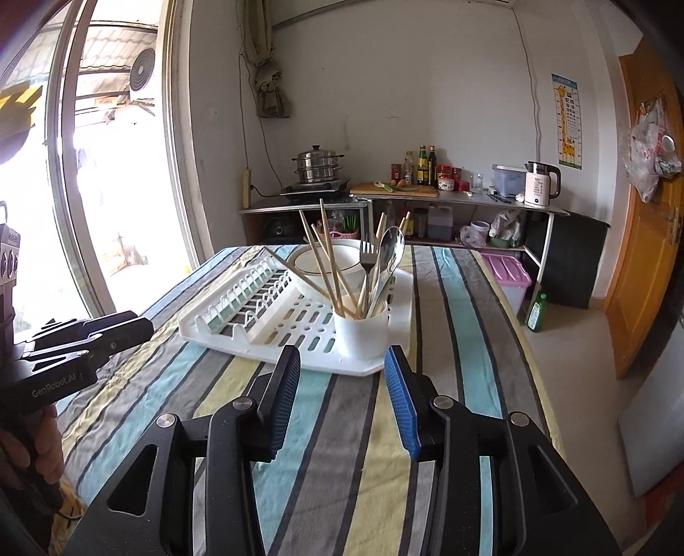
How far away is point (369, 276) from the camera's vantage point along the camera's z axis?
33.8cm

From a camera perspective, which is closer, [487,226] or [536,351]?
[536,351]

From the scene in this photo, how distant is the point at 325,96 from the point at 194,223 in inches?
45.45

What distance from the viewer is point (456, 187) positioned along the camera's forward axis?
54.48 inches

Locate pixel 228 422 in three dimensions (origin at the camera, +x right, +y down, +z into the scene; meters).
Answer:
(-0.033, 0.040, 0.066)

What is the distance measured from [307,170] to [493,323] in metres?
1.310

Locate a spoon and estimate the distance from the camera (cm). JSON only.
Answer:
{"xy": [391, 248], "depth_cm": 32.2}

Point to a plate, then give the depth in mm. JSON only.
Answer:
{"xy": [308, 263], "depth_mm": 468}

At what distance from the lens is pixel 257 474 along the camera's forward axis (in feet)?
0.642

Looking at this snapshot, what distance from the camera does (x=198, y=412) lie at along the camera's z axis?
10.28 inches

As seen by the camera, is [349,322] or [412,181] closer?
[349,322]

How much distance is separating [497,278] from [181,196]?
5.497ft

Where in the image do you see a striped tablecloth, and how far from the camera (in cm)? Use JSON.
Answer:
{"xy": [334, 449], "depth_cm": 22.1}

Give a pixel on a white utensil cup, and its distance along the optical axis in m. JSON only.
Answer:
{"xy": [361, 336], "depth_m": 0.302}

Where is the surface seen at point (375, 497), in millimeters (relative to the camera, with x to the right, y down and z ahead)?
(30, 182, 173)

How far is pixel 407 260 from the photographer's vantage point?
58.4cm

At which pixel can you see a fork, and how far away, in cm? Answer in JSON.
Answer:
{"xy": [367, 257], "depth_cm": 33.3}

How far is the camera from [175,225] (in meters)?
1.173

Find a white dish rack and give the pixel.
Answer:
(240, 317)

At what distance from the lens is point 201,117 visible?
3.184ft

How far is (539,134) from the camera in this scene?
1.119 meters

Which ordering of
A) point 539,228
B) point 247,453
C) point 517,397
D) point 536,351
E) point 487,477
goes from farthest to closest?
point 539,228 → point 536,351 → point 517,397 → point 487,477 → point 247,453

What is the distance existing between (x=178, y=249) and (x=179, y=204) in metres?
0.276
